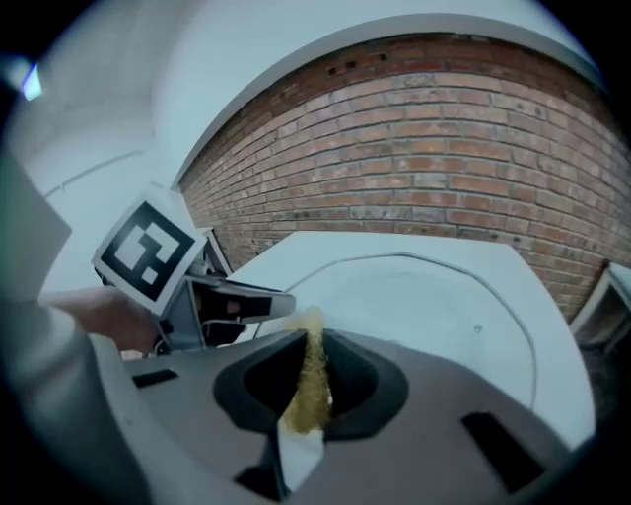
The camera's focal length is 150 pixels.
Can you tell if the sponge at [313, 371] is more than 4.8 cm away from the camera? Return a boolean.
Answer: true
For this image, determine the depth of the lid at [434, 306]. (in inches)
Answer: Roughly 8.0 in.
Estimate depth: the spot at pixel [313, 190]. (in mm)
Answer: About 644 mm.
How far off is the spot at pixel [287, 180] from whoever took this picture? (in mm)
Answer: 677 mm, roughly.
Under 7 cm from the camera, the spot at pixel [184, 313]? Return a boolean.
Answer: false
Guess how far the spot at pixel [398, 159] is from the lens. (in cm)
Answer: I'd estimate 41.6 cm.
